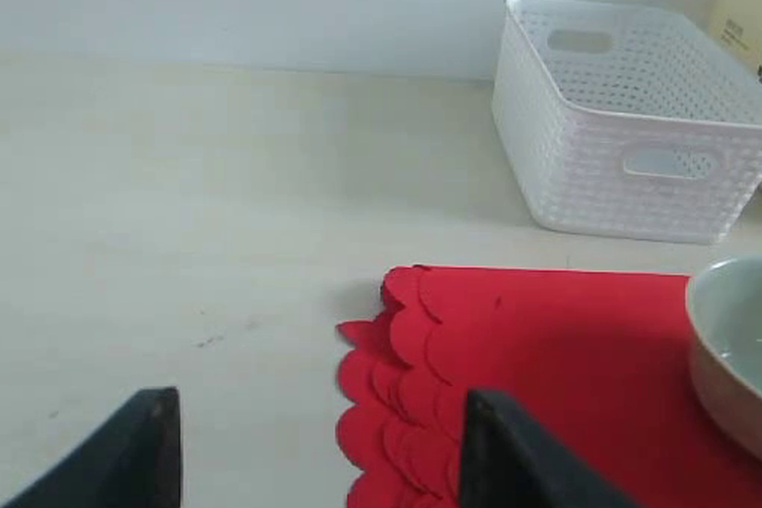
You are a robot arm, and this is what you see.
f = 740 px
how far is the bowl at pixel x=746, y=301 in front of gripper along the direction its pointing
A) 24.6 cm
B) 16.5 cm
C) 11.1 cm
A)
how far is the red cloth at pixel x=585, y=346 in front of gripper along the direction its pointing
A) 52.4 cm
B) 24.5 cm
B)
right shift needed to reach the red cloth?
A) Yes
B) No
A)
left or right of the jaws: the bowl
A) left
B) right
B)
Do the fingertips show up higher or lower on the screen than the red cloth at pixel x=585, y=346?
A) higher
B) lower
B)
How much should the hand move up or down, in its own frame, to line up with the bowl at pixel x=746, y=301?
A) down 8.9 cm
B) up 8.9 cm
A)
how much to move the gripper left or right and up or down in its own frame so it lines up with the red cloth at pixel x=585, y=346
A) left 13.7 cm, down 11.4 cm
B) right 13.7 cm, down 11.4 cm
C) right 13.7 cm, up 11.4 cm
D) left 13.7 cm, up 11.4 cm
B)
